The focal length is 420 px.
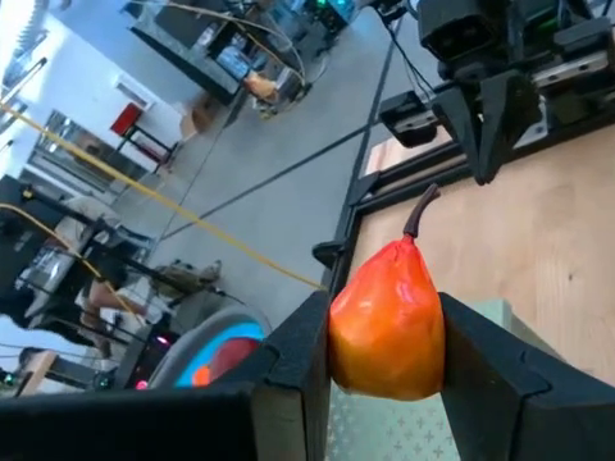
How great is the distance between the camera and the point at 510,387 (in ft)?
0.196

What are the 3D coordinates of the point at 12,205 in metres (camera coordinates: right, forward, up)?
(-1.406, 2.099, 0.119)

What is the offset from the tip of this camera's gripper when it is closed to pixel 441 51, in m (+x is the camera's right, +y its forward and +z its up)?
(0.084, 0.207, 0.159)

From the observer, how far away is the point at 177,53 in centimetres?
432.6

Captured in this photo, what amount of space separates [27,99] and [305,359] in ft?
18.427

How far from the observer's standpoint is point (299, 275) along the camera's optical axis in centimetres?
249.3

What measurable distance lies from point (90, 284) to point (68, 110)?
10.182 feet

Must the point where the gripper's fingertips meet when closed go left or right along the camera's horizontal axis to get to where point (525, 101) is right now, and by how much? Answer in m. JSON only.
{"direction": "right", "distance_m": 0.142}

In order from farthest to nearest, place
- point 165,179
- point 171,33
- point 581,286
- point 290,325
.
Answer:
point 165,179 → point 171,33 → point 581,286 → point 290,325

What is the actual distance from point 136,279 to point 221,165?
2188 millimetres

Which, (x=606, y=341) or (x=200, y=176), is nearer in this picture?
(x=606, y=341)

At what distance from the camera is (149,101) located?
487.2cm

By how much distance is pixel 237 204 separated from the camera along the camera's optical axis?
4005 millimetres

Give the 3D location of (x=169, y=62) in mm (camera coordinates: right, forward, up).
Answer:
(-1489, 4667, 1836)

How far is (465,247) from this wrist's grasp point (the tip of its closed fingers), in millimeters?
455

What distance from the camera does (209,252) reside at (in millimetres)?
3816

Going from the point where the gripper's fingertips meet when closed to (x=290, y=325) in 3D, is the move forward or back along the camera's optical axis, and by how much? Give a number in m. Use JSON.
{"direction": "back", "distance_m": 0.023}

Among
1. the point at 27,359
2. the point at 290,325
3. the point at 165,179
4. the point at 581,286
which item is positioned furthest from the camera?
the point at 165,179

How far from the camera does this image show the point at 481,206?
0.541 m

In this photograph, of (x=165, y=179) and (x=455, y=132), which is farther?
(x=165, y=179)

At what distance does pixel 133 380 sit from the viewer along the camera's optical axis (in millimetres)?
2284

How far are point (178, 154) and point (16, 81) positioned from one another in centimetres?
170.9

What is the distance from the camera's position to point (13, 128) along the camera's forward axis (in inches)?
179.98

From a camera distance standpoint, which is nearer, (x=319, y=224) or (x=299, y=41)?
(x=319, y=224)

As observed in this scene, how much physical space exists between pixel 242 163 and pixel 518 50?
4368mm

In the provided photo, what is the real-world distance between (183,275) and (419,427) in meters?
3.122

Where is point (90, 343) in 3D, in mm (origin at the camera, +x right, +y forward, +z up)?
(-1228, 2452, -646)
